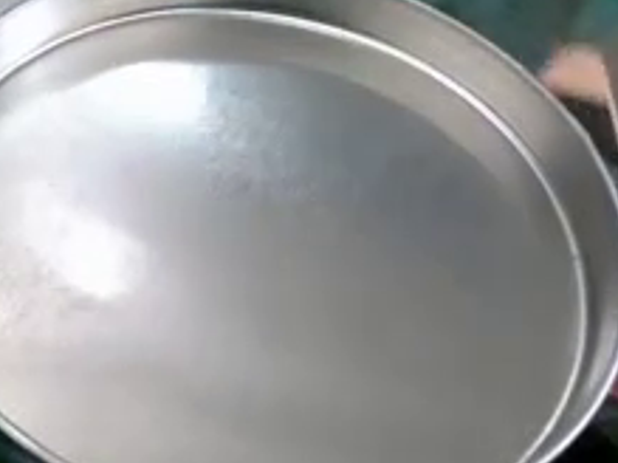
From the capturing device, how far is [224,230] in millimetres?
95

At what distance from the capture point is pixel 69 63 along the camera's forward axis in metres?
0.100

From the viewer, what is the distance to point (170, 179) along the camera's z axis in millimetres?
97

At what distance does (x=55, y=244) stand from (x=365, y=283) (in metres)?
0.031

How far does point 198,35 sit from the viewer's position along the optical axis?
10.6 centimetres

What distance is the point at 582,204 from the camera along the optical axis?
0.103 meters

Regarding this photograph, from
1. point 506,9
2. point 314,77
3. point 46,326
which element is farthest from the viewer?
point 506,9

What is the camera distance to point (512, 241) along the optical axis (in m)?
0.101

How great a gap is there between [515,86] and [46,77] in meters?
0.052

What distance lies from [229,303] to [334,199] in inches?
0.71

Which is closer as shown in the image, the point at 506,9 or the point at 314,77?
the point at 314,77

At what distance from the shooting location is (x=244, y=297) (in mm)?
91

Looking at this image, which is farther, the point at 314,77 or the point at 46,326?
the point at 314,77

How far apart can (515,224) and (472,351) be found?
0.056 feet

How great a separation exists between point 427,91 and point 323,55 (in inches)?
0.50

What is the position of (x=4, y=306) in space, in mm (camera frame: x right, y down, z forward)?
(-29, 7, 82)

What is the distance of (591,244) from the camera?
101 mm

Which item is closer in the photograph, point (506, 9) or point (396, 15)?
point (396, 15)

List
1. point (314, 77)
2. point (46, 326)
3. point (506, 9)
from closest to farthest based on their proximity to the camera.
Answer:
point (46, 326), point (314, 77), point (506, 9)

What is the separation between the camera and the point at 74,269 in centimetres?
8.7

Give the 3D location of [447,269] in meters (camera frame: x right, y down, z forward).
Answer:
(0.014, 0.004, 0.098)

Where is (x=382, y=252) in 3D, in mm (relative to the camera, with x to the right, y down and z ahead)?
(7, 2, 97)
